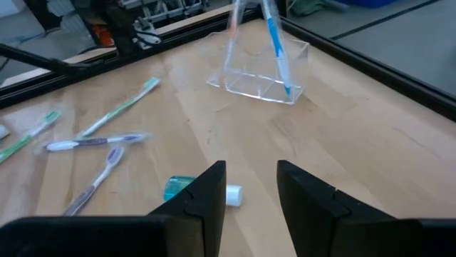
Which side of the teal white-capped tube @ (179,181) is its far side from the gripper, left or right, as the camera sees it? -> left
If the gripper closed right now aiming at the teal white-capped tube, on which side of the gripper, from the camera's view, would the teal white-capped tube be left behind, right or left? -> left
